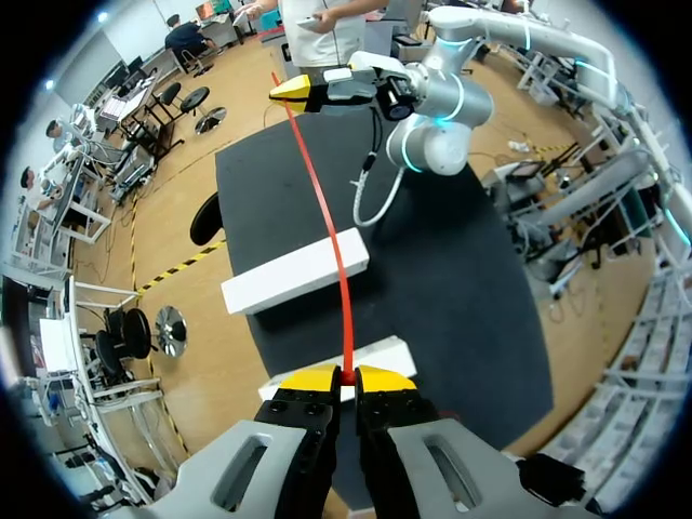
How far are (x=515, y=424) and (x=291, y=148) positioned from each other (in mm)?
1012

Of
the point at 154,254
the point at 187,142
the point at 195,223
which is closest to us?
the point at 195,223

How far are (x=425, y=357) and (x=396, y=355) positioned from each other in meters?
0.144

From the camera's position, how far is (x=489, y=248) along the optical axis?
500mm

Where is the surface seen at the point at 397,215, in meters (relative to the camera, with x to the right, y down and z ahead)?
(0.108, -0.121, 0.522)

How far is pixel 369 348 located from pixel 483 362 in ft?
0.957

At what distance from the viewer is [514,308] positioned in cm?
46.8

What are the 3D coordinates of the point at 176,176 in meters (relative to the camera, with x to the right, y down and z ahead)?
(-1.571, -0.817, 1.500)

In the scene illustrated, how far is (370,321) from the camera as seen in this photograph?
47.8cm

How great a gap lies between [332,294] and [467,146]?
0.414 m

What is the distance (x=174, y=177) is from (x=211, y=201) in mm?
1506

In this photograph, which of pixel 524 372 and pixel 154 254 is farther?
pixel 154 254

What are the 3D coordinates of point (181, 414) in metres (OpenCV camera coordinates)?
(-1.310, 1.134, 1.114)

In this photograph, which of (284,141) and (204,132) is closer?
(284,141)

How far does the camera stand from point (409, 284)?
491 millimetres

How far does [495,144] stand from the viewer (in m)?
1.443

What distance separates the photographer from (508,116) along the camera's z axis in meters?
1.528

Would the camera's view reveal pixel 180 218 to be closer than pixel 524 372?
No

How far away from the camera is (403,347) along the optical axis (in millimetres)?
360

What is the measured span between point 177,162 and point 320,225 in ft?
6.798

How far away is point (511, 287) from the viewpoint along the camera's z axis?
479 mm

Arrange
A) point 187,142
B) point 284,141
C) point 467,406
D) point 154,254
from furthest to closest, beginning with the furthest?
point 187,142 → point 154,254 → point 284,141 → point 467,406

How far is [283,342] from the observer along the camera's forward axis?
18.61 inches
